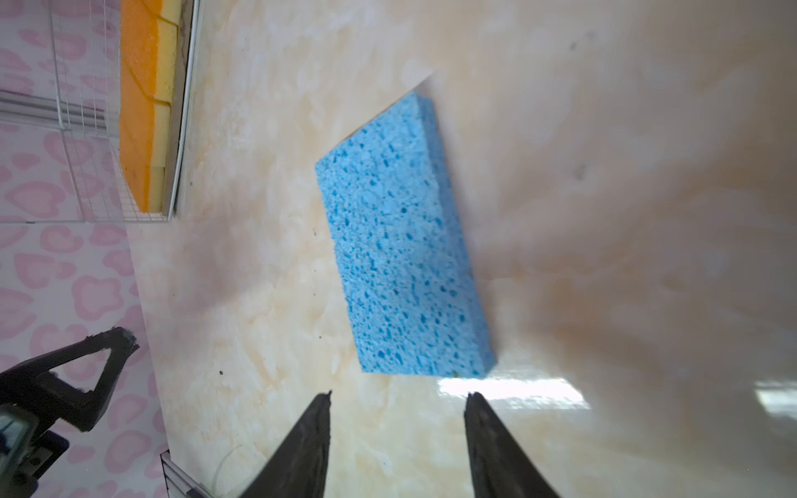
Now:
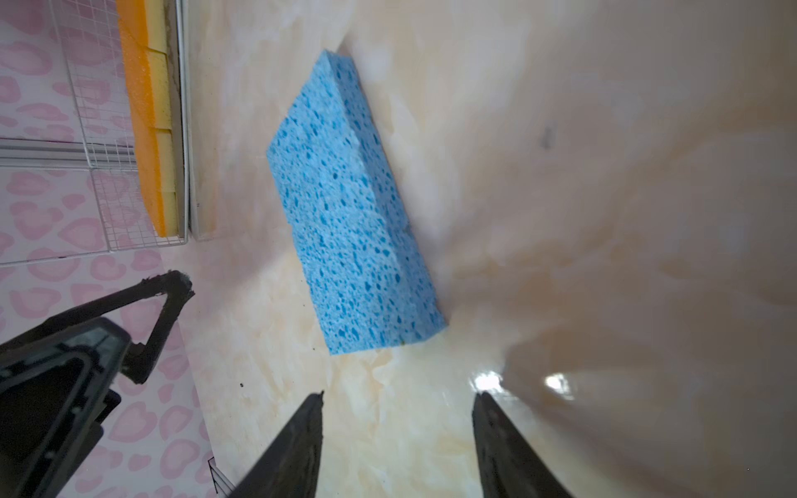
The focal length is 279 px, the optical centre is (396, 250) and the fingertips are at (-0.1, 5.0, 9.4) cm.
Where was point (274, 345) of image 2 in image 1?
[270, 331]
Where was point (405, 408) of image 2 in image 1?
[417, 394]
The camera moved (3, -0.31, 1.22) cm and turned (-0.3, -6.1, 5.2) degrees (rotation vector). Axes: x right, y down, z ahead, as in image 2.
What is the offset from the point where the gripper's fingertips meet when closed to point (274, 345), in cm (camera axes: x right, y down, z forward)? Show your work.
Match in image 1: (270, 331)
Lens distortion: small
With the camera's turn undone = (270, 331) rotated by (0.3, 6.1, -5.2) degrees = (312, 336)
Shift in x = 312 - 274 = 38 px
Pixels from centre = 312 - 396 = -84 px
Depth = (focal length * move right - pixels from centre * move ahead) / shift = (279 * 3 - (-84) * 1.22) / 38 = (837 - (-102.48)) / 38 = 939.48 / 38 = 24.7 cm
Right of the camera ~ -10.8 cm
Down from the camera ~ 7.8 cm
From the fingertips = (right, down, depth) - fingertips = (-10.8, 7.8, 24.7) - (-0.1, 5.0, 9.4) = (-10.7, 2.8, 15.3) cm
Between the fingers? no
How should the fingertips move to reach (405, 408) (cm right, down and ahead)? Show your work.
Match in image 1: (417, 394)
Lens distortion: small
With the camera's turn undone = (417, 394) rotated by (0.3, 6.1, -5.2) degrees = (460, 391)
Shift in x = 460 - 405 = 55 px
Pixels from centre = 460 - 396 = 64 px
Depth = (focal length * move right - pixels from centre * move ahead) / shift = (279 * 3 - 64 * 1.22) / 55 = (837 - 78.08) / 55 = 758.92 / 55 = 13.8 cm
Right of the camera ~ 0.5 cm
Down from the camera ~ 7.3 cm
From the fingertips = (right, down, depth) - fingertips = (0.5, 7.3, 13.8) - (-0.1, 5.0, 9.4) = (0.6, 2.3, 4.4) cm
Between the fingers? no
